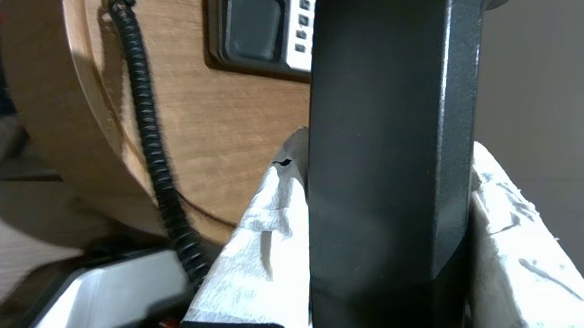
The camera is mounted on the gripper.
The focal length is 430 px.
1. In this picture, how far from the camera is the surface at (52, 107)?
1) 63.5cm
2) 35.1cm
2) 35.1cm
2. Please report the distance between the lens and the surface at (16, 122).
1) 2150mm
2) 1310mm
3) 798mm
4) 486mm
3) 798mm
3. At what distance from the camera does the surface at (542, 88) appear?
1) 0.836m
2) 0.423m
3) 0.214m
1) 0.836m
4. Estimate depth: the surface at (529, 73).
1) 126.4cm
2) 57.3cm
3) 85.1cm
3) 85.1cm
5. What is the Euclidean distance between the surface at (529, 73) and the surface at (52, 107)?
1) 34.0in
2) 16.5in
1) 34.0in
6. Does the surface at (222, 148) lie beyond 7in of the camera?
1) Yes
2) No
1) Yes
